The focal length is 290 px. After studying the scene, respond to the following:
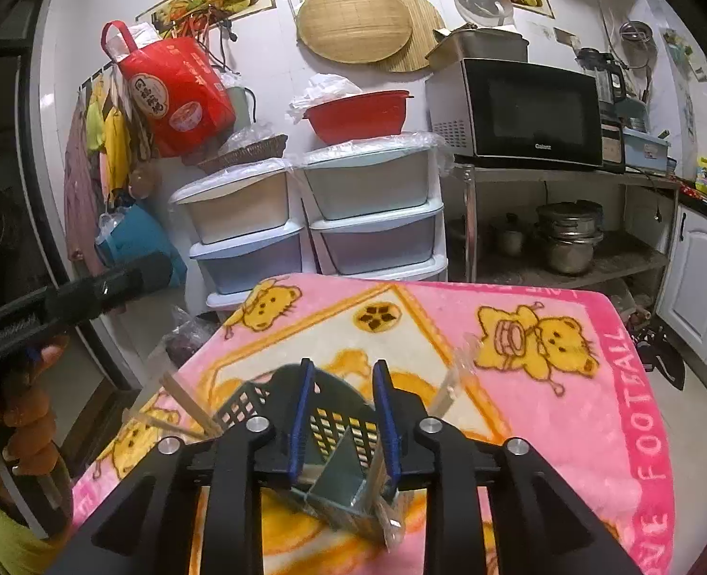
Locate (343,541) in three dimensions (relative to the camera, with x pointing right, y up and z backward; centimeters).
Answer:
(-0.6, -24.3, -20.1)

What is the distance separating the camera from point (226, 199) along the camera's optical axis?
2.202 feet

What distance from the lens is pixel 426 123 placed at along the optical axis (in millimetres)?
882

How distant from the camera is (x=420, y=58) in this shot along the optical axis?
751 millimetres

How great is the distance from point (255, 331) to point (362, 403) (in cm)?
40.6

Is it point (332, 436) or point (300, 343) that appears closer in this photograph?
point (332, 436)

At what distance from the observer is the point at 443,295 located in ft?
1.82

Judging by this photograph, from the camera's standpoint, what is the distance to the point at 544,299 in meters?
0.48

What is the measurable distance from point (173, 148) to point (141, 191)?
226mm

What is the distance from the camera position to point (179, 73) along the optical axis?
54.8cm

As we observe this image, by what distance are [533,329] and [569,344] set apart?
0.233 ft

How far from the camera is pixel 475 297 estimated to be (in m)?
0.53

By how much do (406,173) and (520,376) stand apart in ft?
1.65

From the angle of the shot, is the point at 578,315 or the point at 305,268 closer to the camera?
the point at 578,315

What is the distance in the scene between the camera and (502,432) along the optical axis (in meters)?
0.28

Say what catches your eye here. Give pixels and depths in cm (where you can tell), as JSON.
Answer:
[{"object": "clear-wrapped utensil", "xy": [446, 389]}, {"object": "pink bear-print blanket", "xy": [560, 413], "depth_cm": 27.1}, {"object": "black lattice utensil holder", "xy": [341, 427], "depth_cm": 23.0}, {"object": "red basin", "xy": [358, 115], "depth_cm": 60.6}, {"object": "microwave", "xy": [532, 112], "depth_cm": 52.1}]

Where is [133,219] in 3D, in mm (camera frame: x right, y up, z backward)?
(-764, 246, -789)
